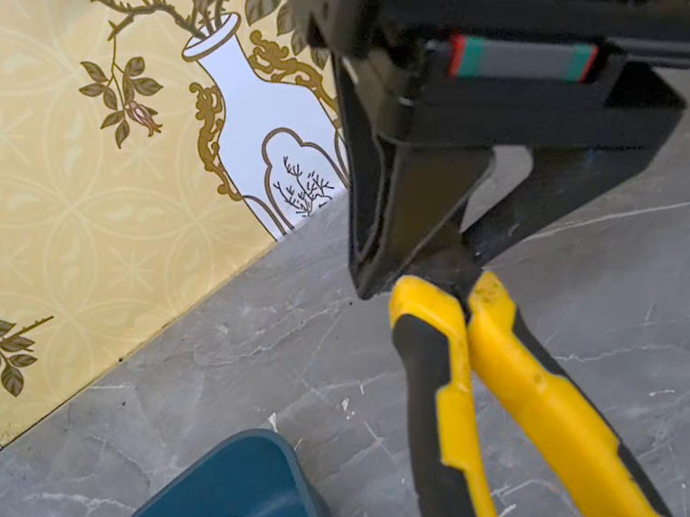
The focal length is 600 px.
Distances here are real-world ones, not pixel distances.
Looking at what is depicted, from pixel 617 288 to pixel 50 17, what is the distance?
20.30 inches

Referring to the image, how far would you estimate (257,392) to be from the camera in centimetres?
51.7

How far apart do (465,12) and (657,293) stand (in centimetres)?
34.4

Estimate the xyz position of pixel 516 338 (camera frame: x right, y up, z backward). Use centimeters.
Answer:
(3.4, -1.5, -12.2)

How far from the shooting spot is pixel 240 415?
1.661 feet

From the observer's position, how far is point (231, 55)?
603 mm

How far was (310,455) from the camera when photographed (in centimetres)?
43.6

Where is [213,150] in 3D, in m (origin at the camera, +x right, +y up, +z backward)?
(-0.142, 0.106, -0.638)

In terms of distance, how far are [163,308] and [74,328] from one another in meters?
0.104

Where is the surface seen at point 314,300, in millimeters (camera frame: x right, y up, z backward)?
(-30, -37, -560)

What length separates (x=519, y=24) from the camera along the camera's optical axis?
0.303 feet

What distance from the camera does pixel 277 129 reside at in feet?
2.127

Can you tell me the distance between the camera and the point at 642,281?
1.283 ft

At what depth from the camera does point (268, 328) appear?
56.8cm

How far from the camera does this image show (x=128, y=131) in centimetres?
60.4

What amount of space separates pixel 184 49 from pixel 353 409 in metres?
0.367

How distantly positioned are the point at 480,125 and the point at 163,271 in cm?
62.4
